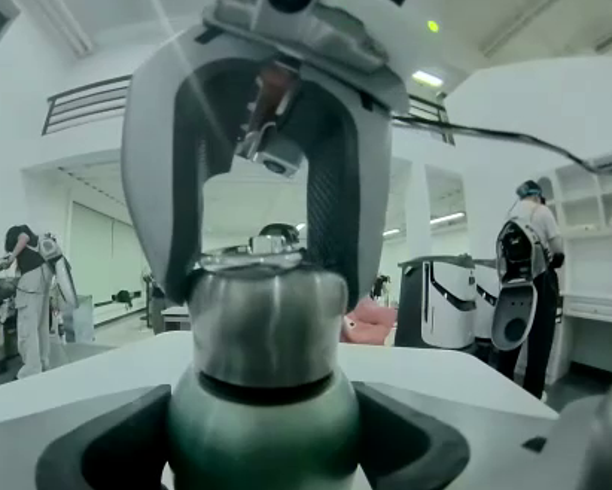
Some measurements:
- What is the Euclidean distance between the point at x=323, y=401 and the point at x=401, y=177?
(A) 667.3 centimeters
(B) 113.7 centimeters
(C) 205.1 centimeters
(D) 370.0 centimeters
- D
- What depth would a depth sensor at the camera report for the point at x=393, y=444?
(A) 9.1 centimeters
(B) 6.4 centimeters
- B
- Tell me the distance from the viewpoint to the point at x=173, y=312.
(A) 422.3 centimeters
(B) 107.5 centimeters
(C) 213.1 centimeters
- C
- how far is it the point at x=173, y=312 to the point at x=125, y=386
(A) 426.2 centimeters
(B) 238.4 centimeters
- B
